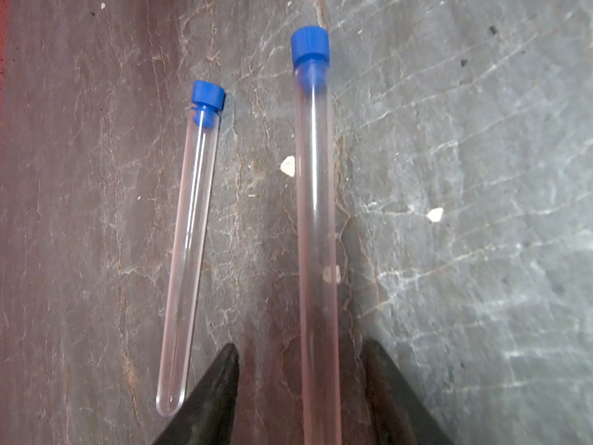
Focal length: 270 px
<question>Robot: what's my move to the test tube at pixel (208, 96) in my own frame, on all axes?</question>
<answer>4.8cm left, 6.9cm up and 8.5cm forward.</answer>
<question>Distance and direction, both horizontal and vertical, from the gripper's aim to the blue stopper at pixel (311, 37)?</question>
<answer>0.3cm right and 9.3cm up.</answer>
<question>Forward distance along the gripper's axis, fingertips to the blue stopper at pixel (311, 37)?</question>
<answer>6.0cm.</answer>
